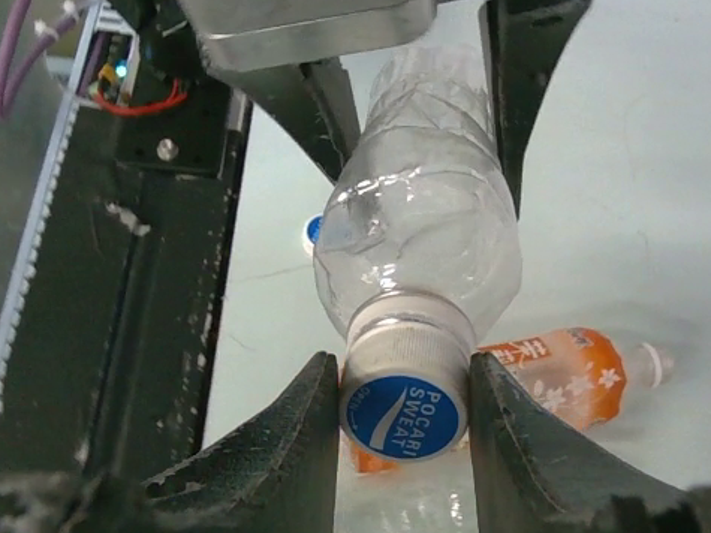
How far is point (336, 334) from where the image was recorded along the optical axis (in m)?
0.44

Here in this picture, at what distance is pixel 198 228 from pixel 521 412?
38.6cm

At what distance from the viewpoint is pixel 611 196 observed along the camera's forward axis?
497mm

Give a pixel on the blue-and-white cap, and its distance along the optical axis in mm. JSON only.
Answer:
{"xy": [404, 413], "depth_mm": 137}

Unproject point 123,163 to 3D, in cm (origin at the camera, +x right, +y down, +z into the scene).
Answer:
(-16.2, -7.2, 46.9)

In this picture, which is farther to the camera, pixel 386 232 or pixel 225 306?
pixel 225 306

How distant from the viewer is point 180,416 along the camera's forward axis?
1.346ft

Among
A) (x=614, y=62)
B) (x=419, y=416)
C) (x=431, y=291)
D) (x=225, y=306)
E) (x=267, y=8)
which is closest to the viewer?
(x=267, y=8)

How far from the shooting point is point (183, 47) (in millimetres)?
453

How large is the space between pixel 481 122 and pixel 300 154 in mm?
294

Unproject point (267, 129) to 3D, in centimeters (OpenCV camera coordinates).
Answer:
(-6.5, -10.3, 49.7)

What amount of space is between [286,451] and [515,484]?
0.103 ft

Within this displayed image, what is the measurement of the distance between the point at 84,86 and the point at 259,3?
441mm

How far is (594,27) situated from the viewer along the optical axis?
560 millimetres

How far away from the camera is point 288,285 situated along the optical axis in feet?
1.48

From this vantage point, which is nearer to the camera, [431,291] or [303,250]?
[431,291]

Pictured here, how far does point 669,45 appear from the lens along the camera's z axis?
0.56 metres

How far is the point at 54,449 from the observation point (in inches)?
15.56
